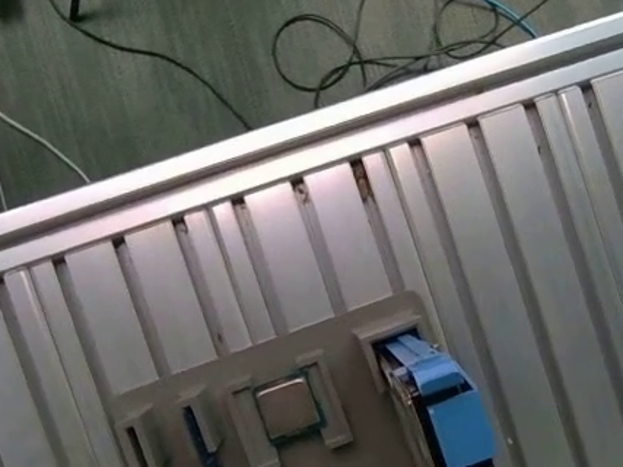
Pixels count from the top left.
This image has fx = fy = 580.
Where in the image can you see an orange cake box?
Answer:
Not in view.
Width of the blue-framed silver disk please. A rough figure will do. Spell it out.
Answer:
Three centimetres.
